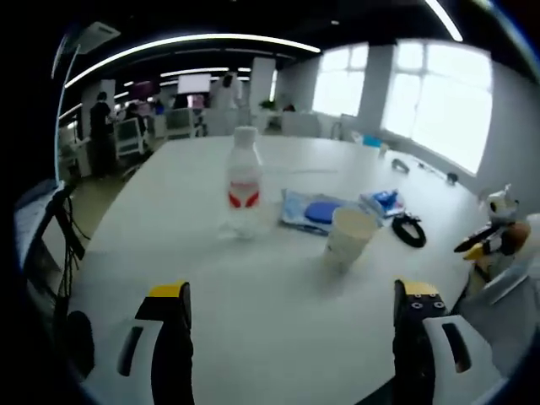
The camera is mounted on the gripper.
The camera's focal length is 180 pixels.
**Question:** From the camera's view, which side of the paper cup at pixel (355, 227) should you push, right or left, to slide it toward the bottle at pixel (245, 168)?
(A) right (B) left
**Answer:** A

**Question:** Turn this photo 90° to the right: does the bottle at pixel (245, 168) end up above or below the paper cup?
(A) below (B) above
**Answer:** B

